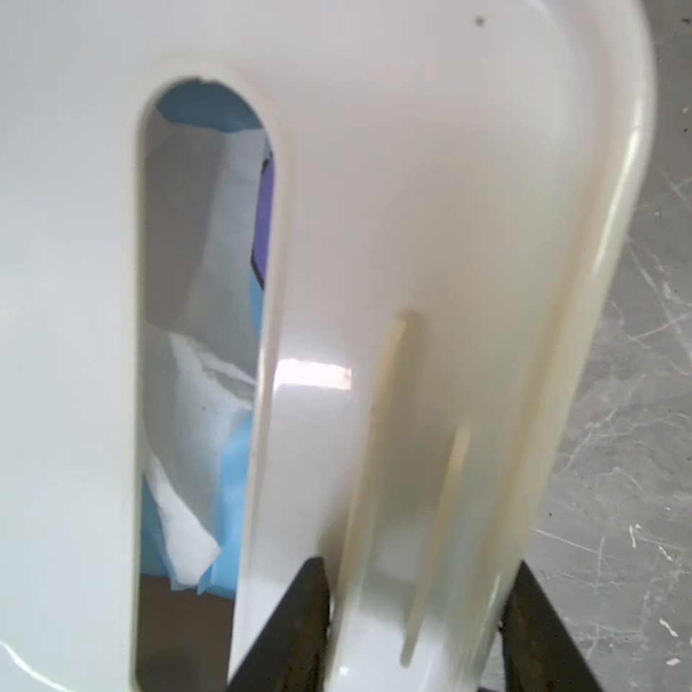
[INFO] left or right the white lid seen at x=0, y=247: left
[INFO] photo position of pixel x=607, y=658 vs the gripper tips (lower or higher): lower
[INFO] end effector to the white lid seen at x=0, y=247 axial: 2 cm
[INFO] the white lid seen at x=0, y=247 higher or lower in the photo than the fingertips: higher
